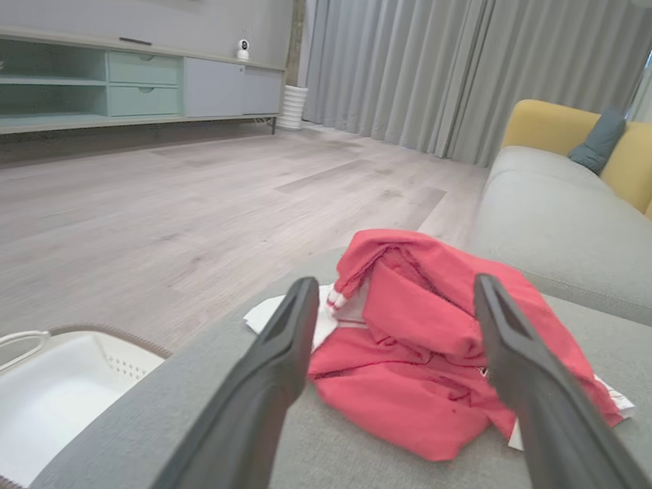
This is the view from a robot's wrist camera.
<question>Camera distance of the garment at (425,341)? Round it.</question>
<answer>about 0.3 m</answer>
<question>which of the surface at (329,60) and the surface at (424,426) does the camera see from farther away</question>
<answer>the surface at (329,60)</answer>
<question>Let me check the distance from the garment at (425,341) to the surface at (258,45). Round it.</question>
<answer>about 3.5 m</answer>
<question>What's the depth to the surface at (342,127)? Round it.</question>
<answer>about 4.1 m</answer>
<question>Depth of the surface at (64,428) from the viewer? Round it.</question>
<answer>about 0.6 m</answer>
